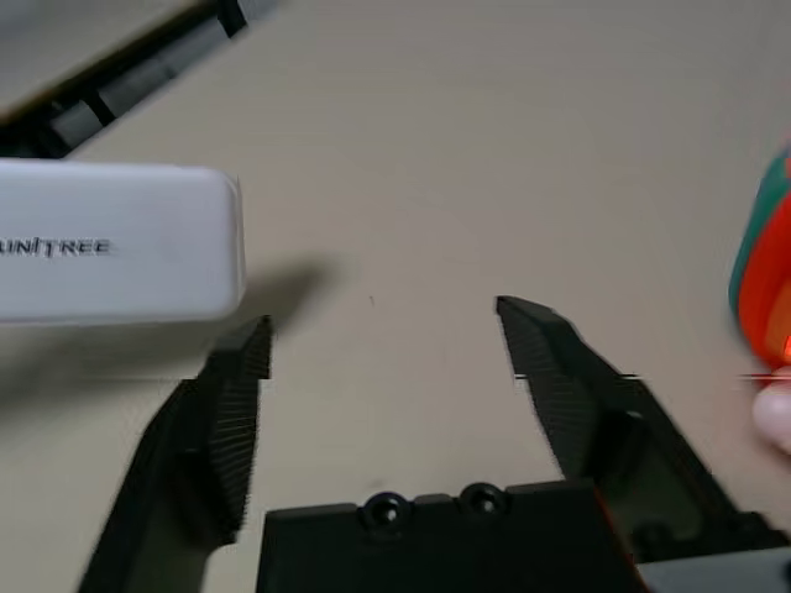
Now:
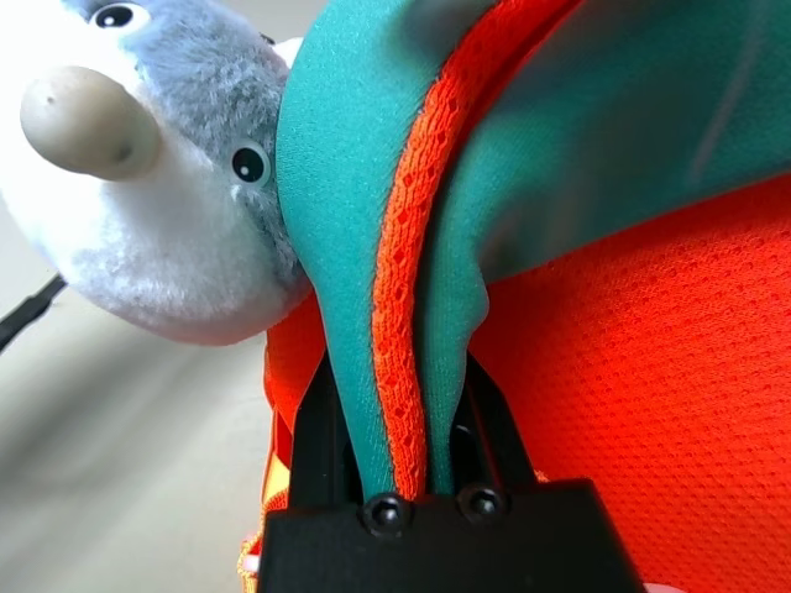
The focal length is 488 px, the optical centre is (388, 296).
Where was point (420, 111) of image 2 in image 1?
out of view
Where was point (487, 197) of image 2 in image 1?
out of view
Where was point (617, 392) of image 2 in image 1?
out of view
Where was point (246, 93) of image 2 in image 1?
out of view
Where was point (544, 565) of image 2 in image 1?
on the gripper
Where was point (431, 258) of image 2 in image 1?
out of view
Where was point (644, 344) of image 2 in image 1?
out of view
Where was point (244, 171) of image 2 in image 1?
out of view
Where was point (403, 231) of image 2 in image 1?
out of view
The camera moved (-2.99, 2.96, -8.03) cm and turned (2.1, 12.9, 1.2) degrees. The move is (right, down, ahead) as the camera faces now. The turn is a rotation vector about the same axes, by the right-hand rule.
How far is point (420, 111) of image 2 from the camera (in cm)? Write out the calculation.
Match in image 1: out of view, so can't triangulate
Depth ≈ 7.1 cm
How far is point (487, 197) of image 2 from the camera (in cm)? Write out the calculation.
Match in image 1: out of view, so can't triangulate
Depth ≈ 8.0 cm
